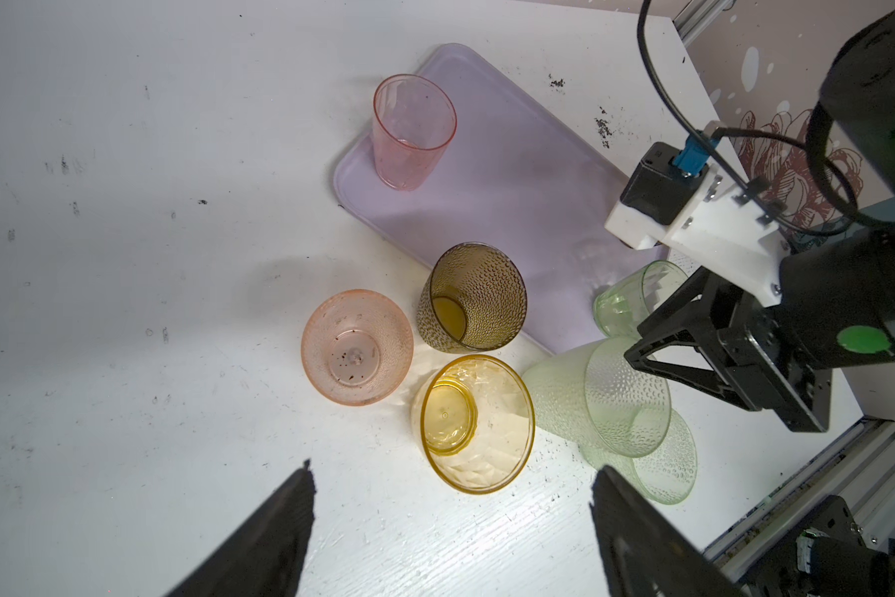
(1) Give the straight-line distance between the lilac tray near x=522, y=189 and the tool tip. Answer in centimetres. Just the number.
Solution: 36.3
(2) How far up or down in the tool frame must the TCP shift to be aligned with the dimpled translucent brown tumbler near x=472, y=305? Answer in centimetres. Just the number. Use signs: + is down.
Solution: 7.1
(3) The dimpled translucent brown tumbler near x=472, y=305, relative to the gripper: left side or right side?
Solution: right
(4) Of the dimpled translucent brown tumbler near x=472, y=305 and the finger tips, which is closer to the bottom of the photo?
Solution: the finger tips
